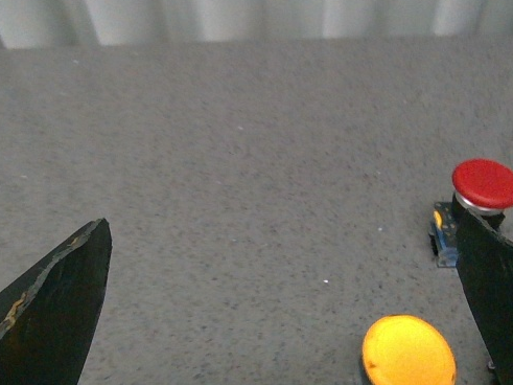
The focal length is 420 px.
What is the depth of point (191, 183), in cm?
38.0
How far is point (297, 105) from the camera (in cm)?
46.0
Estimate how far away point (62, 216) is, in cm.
36.4
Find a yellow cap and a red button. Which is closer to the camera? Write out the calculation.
Yellow cap: at (406, 354), depth ≈ 18.3 cm
Red button: at (483, 181), depth ≈ 25.2 cm
Depths: 18.3 < 25.2
Closer: yellow cap
